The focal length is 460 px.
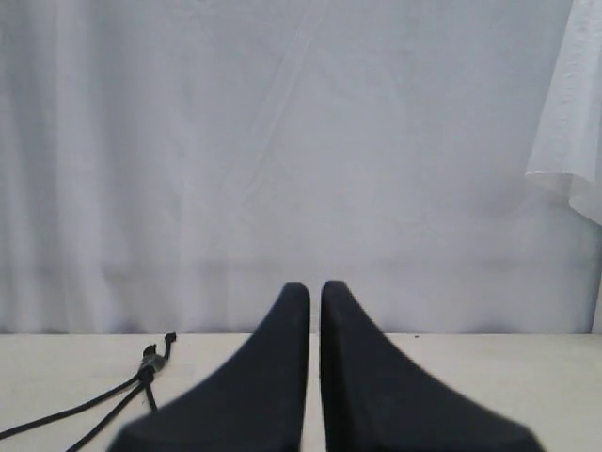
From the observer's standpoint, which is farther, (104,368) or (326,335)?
(104,368)

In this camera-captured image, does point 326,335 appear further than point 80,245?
No

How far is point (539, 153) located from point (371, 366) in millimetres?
656

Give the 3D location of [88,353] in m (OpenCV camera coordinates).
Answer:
(-0.311, 0.216, 0.690)

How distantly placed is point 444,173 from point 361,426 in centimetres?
67.6

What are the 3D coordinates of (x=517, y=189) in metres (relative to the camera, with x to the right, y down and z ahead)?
(0.325, -0.026, 0.697)

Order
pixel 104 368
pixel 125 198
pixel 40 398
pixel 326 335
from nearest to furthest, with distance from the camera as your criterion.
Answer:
pixel 326 335
pixel 40 398
pixel 104 368
pixel 125 198

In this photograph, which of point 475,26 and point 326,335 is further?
point 475,26

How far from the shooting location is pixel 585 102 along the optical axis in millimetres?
608

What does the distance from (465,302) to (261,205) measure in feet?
1.163

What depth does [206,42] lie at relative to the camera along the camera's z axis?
667 millimetres

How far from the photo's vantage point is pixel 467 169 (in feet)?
2.273

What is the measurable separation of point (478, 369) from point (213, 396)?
65.1cm

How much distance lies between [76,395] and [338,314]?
0.604 meters

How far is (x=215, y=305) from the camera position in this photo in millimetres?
747

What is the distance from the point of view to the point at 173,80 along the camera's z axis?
0.678 metres

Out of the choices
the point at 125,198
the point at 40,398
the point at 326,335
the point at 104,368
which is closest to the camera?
the point at 326,335

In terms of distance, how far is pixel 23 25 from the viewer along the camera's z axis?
66.8 cm

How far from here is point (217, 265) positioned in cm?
73.3

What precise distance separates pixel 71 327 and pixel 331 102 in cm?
54.9

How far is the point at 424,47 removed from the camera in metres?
0.661

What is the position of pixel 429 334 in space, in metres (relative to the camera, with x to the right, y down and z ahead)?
(0.205, 0.202, 0.738)

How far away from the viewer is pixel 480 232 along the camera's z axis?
2.334 feet
